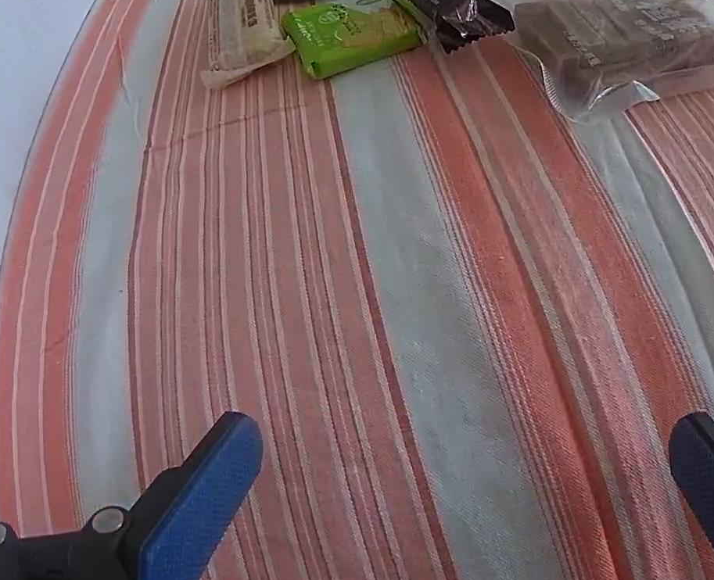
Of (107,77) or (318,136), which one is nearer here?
(318,136)

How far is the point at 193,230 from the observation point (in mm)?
165

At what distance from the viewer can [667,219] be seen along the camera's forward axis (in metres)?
0.133

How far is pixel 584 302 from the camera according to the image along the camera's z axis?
0.127 metres

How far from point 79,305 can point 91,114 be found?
0.114m

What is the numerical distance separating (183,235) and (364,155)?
70 mm

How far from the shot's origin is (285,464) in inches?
4.92

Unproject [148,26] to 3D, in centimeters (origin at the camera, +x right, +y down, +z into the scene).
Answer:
(-13.8, -15.6, 24.6)

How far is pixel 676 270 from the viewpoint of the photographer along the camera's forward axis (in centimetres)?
12.6

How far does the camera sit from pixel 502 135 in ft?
0.521

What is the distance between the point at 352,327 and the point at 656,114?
0.468 feet

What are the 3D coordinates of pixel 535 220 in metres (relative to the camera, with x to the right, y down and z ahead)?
(0.055, -0.022, 0.142)

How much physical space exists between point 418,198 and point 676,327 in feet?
0.298

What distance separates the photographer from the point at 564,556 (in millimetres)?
100

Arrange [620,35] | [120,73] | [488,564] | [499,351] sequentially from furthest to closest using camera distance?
[120,73] > [620,35] > [499,351] > [488,564]

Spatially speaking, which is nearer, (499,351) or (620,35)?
(499,351)

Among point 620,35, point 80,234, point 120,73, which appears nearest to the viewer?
point 620,35

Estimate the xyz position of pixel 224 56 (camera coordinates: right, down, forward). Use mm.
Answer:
(-63, -100, 190)

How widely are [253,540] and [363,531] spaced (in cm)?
3.1

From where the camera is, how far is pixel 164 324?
5.93 inches

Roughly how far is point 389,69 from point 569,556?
0.184 metres

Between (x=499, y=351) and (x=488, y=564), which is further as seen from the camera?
(x=499, y=351)

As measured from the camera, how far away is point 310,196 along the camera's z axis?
6.35 inches
